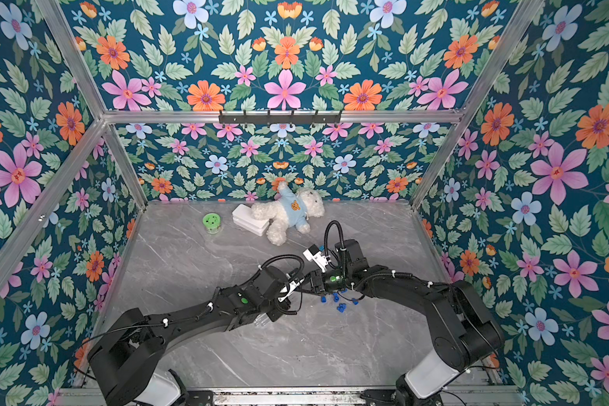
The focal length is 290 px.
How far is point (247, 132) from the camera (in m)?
1.017
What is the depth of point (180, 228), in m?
1.147
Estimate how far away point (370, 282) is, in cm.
67.6
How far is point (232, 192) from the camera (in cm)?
122.9
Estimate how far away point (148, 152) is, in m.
1.075
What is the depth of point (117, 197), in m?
1.089
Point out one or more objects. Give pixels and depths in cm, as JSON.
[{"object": "white teddy bear blue hoodie", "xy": [294, 209], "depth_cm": 109.5}, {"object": "green lidded small jar", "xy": [212, 222], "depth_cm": 110.2}, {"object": "white box", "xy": [243, 217], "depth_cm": 111.8}, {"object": "aluminium base rail", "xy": [71, 405], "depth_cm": 77.1}]
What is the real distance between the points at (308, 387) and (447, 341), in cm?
44.0
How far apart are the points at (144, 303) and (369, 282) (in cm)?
71.1
